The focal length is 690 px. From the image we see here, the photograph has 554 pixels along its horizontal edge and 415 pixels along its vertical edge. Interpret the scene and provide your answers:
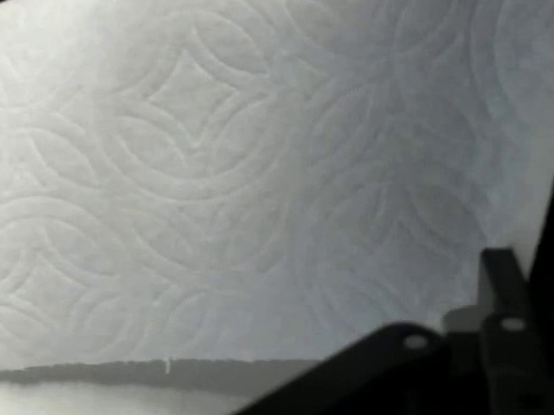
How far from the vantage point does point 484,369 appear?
10.6 centimetres

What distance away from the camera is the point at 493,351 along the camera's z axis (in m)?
0.113

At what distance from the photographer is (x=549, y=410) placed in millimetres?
90

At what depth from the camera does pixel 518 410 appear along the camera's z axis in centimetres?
9.0

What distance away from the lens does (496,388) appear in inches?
3.78

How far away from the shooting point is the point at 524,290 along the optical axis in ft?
0.451
